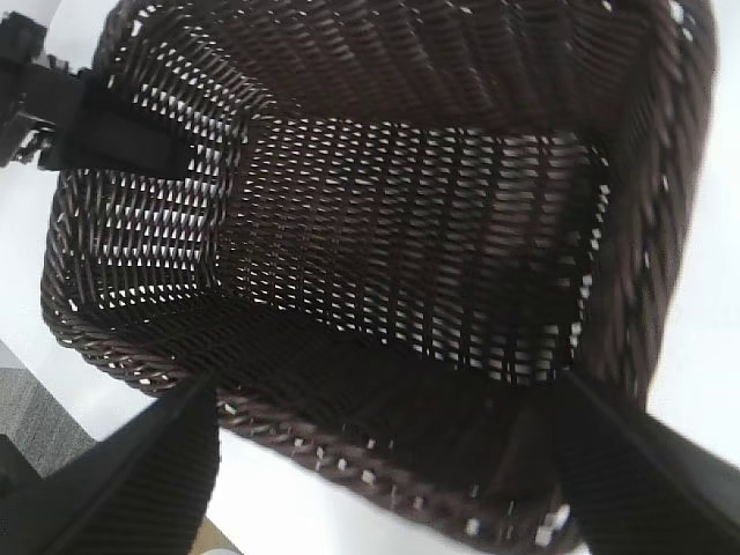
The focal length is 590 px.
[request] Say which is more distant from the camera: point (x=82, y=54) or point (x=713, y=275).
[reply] point (x=82, y=54)
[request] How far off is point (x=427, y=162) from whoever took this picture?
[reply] 339 mm
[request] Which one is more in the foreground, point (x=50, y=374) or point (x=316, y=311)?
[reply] point (x=316, y=311)
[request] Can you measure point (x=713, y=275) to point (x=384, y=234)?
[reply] 173 mm
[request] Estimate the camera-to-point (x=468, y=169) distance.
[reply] 324 mm
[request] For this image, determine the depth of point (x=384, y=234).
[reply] 340 mm
